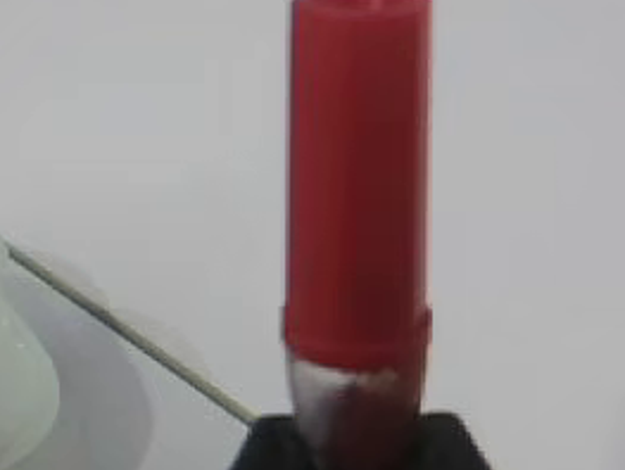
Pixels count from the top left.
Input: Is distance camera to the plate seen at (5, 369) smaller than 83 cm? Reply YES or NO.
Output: YES.
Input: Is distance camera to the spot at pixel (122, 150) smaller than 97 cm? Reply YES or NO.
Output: YES.
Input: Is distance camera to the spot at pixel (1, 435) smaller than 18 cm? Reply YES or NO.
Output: NO.
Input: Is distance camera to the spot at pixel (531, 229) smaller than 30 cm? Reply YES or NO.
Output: NO.
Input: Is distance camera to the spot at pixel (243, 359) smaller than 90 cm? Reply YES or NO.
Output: YES.
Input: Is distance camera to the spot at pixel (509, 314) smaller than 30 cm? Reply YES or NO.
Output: NO.
